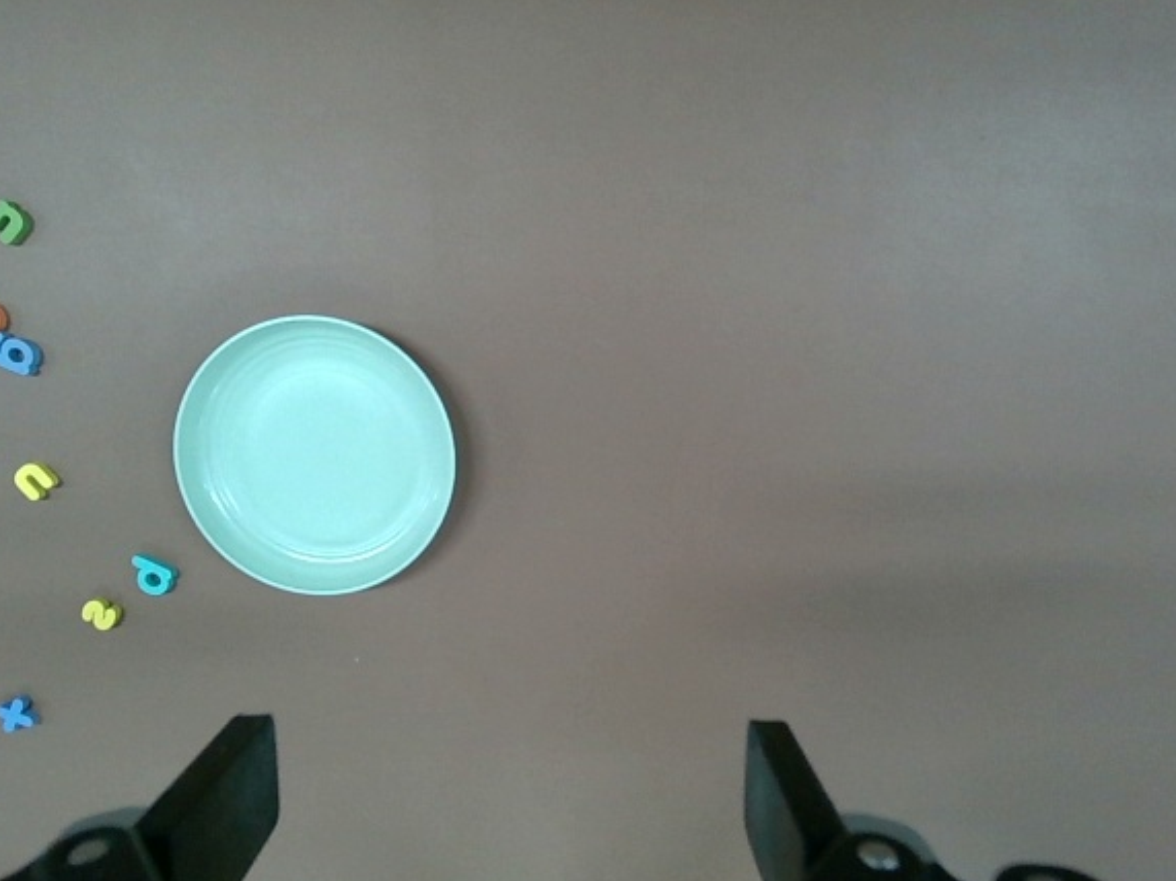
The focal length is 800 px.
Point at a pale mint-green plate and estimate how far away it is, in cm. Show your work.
Pixel: (312, 435)
Opposite edges: (174, 454), (454, 454)
Size in pixels = 454 - 174 = 280 px
True size ~ 19.7 cm
Depth = focal length * true size / size in pixels = 800 * 19.7 / 280 = 56.3 cm
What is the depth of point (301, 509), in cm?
58.2
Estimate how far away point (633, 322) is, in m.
0.56
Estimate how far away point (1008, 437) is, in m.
0.56
